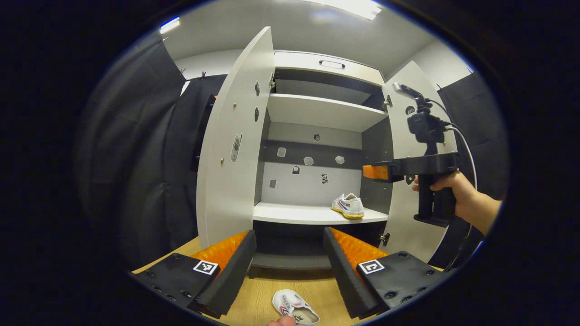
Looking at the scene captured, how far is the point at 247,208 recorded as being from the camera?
0.34 m

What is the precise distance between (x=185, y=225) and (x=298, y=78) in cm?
128.6

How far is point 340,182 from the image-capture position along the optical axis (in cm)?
72.3

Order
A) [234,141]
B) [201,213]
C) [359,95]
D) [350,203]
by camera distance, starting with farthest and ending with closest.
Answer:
[359,95] → [350,203] → [234,141] → [201,213]

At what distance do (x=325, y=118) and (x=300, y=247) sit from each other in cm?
66.0

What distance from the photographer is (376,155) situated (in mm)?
575

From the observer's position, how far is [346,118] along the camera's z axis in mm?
597

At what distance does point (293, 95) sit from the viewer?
19.05 inches

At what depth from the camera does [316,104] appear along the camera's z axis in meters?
0.51

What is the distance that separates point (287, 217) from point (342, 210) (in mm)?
181

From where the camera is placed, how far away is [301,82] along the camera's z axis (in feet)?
1.91

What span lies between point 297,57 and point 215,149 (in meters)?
0.64

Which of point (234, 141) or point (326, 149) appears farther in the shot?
point (326, 149)

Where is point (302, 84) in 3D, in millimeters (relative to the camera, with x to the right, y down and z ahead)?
(66, -438, 604)

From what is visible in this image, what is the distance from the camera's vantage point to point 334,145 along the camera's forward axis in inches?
28.85

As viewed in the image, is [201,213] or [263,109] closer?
[201,213]

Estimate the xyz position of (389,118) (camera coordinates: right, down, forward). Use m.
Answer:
(0.414, -0.216, 0.464)

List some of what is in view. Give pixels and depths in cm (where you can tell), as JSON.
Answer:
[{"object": "pale shoe cabinet", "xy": [317, 113], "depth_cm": 59.1}, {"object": "white canvas shoe", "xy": [295, 308]}]
